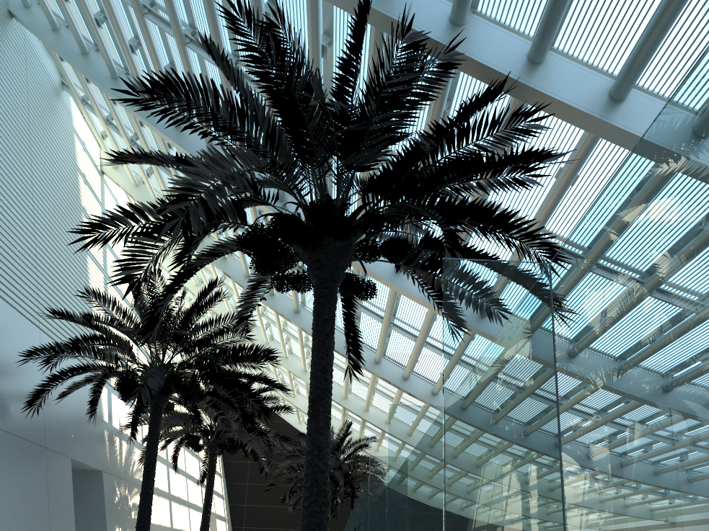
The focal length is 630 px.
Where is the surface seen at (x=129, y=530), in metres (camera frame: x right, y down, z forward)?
(-5.99, 6.97, 15.71)

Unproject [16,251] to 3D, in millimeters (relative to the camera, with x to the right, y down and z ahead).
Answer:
(-6735, -256, 12750)

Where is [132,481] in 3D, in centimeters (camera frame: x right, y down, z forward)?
(-627, 603, 1691)

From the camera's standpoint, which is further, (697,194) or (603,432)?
(603,432)

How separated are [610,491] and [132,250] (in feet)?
14.8

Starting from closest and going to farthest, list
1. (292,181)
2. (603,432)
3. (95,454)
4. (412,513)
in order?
(603,432)
(412,513)
(292,181)
(95,454)

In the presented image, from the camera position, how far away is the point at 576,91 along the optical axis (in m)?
7.16

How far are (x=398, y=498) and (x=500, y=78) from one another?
4.66 metres

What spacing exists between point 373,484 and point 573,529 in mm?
5848

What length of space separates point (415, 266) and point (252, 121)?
2505 millimetres

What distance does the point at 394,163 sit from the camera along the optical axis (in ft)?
20.6

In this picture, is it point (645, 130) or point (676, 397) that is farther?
point (645, 130)

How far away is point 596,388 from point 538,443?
45 centimetres

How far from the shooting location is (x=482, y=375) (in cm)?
276

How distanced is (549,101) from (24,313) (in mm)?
10411

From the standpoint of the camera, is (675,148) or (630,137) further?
(630,137)

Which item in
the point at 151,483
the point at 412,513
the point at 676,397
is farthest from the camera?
the point at 151,483

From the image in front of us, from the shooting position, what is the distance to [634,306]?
6.89ft

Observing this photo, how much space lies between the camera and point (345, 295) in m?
8.11

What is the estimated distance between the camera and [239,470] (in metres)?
34.6

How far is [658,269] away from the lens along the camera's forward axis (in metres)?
1.97

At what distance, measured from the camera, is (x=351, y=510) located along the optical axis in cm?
1567

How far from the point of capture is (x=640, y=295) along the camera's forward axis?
2.07 metres
